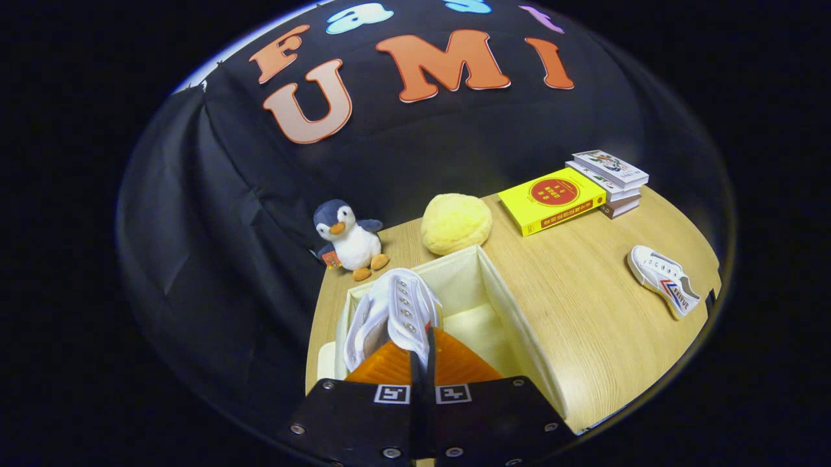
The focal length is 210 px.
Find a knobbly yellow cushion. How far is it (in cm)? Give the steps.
Pixel: (457, 221)
Edge pixels: (420, 228), (491, 215)
Apparent size = √((491 - 420)² + (228 - 215)²) = 72 px
True size ≈ 15.7 cm
Depth = focal length × true size / apparent size = 210 × 15.7 / 72 = 45.8 cm
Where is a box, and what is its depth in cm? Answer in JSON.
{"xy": [483, 316], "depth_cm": 33.6}
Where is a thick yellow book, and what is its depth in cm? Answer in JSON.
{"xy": [543, 202], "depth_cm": 46.1}
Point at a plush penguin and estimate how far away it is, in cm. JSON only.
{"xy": [350, 234], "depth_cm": 48.9}
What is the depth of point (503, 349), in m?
0.280
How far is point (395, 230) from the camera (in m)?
0.669
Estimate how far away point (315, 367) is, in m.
0.342
